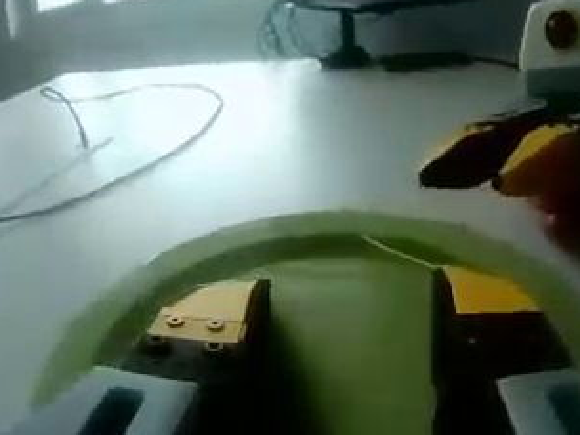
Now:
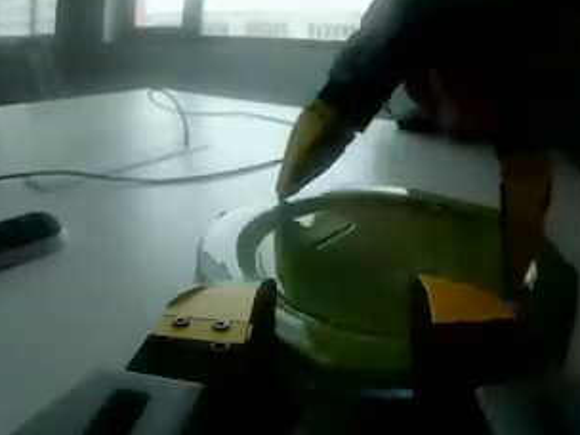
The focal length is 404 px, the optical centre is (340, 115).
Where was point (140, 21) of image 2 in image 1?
[42, 6]
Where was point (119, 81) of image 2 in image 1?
[29, 77]
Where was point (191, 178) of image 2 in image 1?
[89, 194]
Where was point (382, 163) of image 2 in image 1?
[308, 117]
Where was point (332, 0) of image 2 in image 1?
out of view
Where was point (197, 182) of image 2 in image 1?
[95, 198]
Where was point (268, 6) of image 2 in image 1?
out of view
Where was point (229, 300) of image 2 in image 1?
on the gripper
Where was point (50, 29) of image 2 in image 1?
out of view
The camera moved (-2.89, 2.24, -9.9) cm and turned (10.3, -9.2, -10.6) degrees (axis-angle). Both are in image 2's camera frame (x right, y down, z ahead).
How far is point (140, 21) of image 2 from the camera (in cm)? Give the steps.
Same point in image 1: (42, 6)
Lens distortion: too large to triangulate
Estimated depth ≈ 196.6 cm
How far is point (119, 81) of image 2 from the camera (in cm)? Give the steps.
Same point in image 1: (29, 77)
Lens distortion: too large to triangulate
Estimated depth ≈ 203.5 cm
